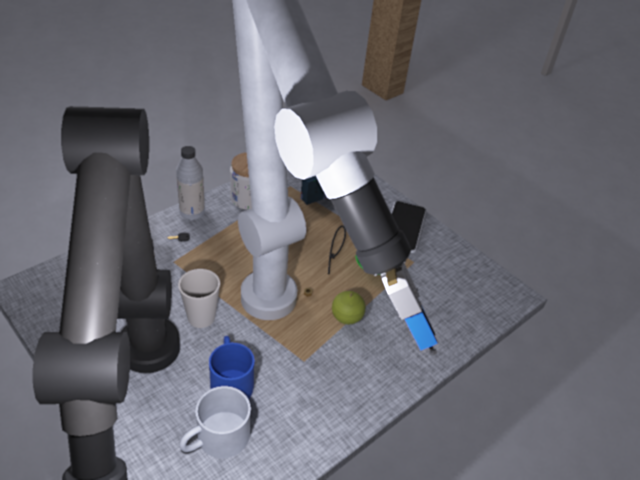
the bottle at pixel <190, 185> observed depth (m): 1.4
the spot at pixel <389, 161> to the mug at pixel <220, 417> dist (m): 2.1
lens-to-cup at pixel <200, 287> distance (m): 1.2
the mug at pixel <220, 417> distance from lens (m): 1.1
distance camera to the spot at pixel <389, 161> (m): 3.1
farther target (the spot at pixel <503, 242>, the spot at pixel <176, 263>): spot at pixel <503, 242>
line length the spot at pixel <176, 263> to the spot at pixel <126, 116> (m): 0.6
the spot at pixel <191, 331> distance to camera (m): 1.2
